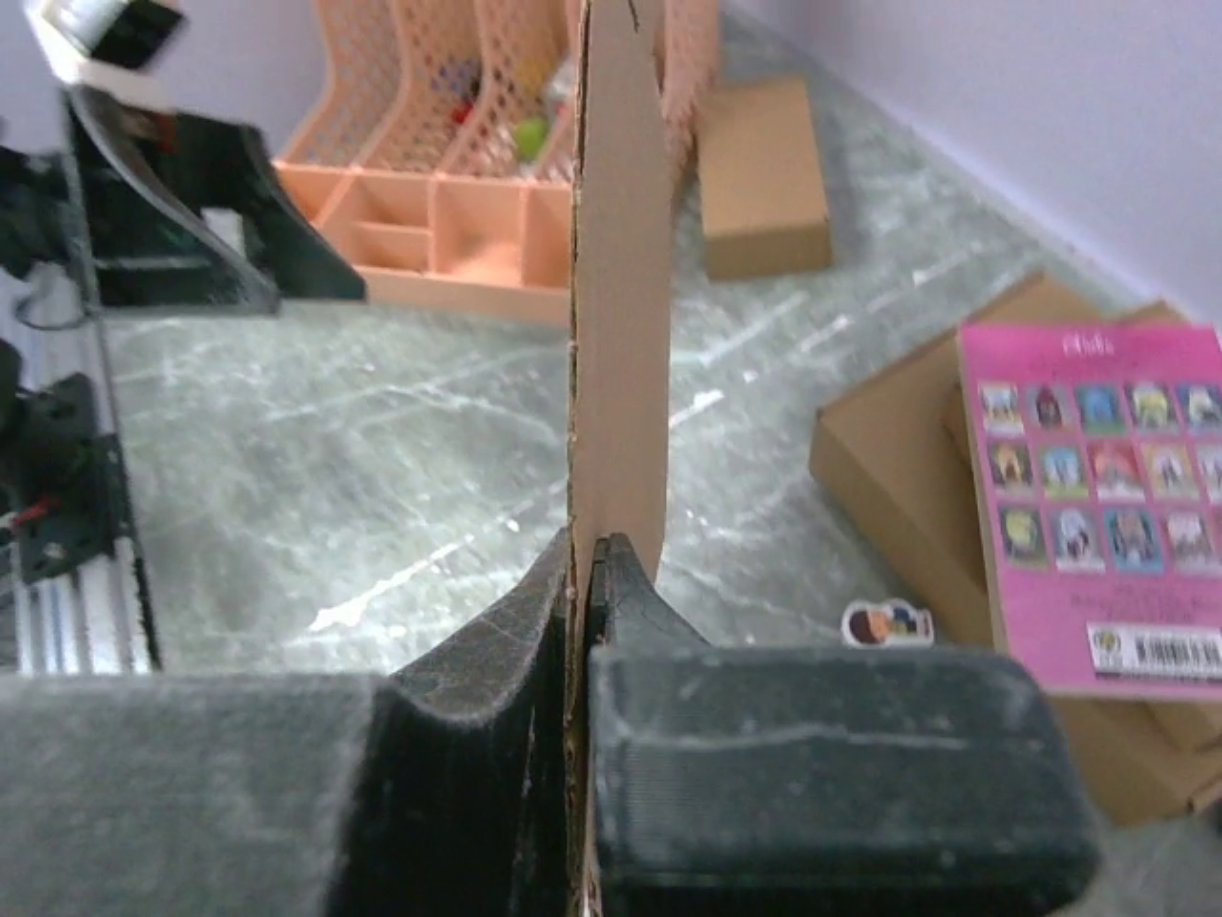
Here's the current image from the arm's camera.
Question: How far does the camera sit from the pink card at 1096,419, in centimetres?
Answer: 37.8

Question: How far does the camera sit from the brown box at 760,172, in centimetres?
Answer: 58.4

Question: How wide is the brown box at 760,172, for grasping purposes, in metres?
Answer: 0.090

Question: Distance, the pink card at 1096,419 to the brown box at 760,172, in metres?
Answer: 0.317

